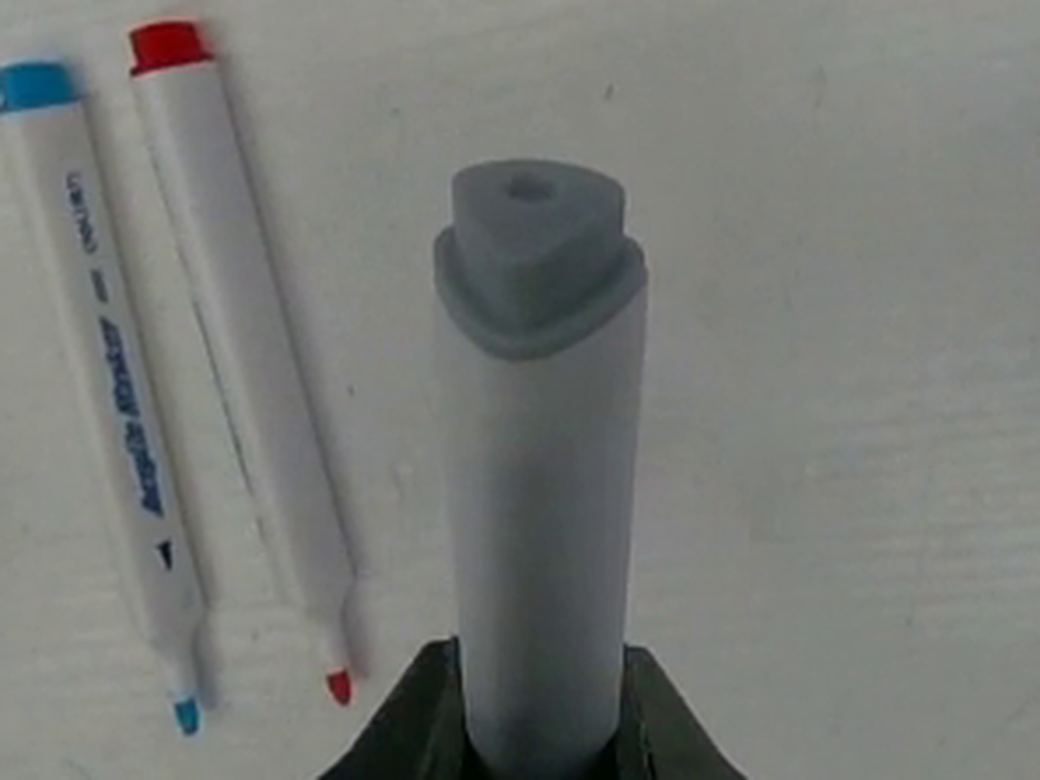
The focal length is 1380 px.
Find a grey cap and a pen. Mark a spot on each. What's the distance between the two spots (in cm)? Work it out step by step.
Grey cap: at (537, 267), depth ≈ 9.3 cm
Pen: at (40, 110), depth ≈ 20.4 cm
Gap across the image ≈ 8.4 cm
Depth gap = 20.4 − 9.3 = 11.1 cm
Total distance = √(gap across the image² + depth gap²) = √(8.4² + 11.1²) = 13.9 cm
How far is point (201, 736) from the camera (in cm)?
24.2
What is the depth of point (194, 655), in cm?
23.7
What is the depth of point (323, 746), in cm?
24.1
